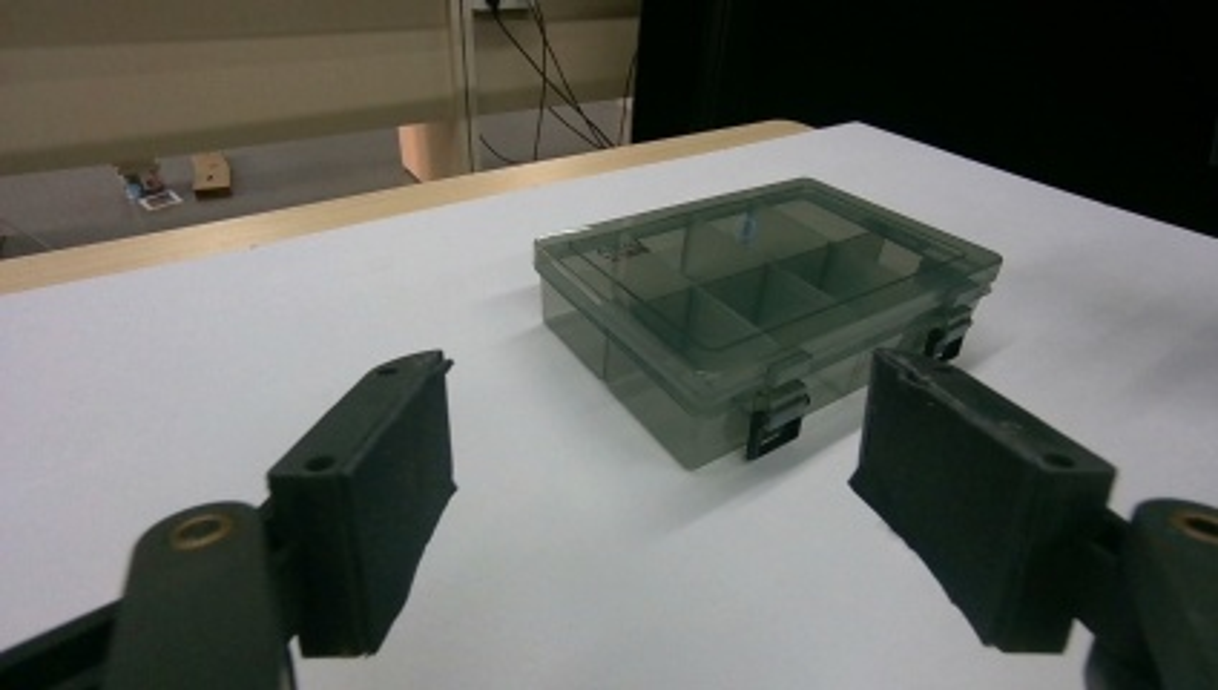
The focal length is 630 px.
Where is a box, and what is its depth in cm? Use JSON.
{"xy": [762, 294], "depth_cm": 31.4}
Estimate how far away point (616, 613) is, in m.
0.202
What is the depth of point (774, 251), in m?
0.371
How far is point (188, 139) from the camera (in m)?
1.440
